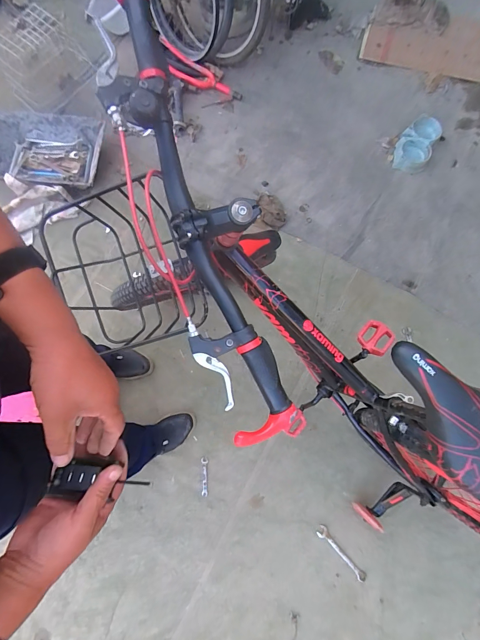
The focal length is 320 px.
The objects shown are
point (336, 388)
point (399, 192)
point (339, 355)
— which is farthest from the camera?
point (399, 192)

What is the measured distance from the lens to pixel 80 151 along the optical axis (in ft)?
4.455

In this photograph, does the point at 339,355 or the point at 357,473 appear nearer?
the point at 339,355

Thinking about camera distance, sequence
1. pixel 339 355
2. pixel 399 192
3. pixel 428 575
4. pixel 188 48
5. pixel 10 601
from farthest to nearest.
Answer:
pixel 188 48
pixel 399 192
pixel 428 575
pixel 339 355
pixel 10 601

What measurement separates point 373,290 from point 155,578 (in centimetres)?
117.6

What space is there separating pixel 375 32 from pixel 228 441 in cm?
166.2

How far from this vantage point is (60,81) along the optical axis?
134.9cm

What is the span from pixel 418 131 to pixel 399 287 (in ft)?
1.957

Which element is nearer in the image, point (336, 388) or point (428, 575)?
point (336, 388)

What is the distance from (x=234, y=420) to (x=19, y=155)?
141.6cm

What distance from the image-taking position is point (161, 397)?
3.600 ft

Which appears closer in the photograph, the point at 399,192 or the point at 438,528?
the point at 438,528

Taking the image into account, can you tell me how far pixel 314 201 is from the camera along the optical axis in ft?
4.129

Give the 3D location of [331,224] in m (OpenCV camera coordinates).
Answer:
(0.349, -0.366, 1.233)

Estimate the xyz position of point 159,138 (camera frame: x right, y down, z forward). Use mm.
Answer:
(-98, -220, 390)

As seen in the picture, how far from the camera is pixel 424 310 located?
1145mm

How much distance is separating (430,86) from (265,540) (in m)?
1.748

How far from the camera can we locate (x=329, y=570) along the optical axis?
0.973 m

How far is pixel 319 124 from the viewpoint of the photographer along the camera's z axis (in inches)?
51.78

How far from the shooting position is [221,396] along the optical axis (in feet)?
3.645

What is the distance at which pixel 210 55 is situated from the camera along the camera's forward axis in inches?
52.57

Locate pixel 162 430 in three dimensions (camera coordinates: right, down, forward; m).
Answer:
(-0.249, 0.355, 1.039)

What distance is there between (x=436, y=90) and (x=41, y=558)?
175.4 cm
